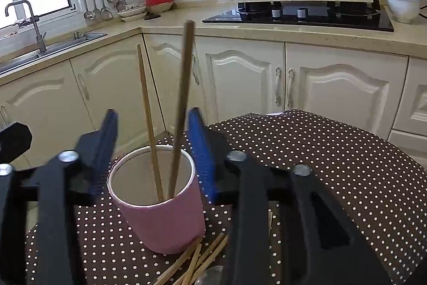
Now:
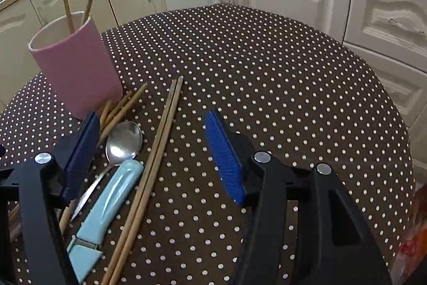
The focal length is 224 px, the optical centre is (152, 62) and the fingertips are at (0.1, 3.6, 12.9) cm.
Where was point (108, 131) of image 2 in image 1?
[197, 277]
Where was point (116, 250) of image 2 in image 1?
out of view
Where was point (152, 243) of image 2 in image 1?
out of view
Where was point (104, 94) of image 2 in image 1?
[191, 237]
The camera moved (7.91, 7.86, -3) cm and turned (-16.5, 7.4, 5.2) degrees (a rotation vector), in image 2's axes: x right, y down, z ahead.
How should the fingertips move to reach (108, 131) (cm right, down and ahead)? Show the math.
Match in image 1: (197, 277)
Lens distortion: too large to triangulate
Depth by eye ≈ 22.7 cm
Right of the camera ≈ -4.7 cm
Down from the camera ≈ 7.4 cm
From the fingertips = (right, down, depth) - fingertips = (-4.7, 7.4, 22.7) - (0.1, 3.6, 12.9) = (-4.8, 3.8, 9.8) cm
Between the fingers? no
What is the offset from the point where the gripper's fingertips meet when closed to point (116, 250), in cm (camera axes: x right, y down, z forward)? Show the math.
Match in image 1: out of view, so can't triangulate
Depth by eye ≈ 13.3 cm
Right of the camera ≈ -3.0 cm
Down from the camera ≈ 15.4 cm
From the fingertips = (right, down, depth) - fingertips = (-3.0, 15.4, 13.3) - (0.1, 3.6, 12.9) = (-3.1, 11.8, 0.4) cm
Between the fingers? no
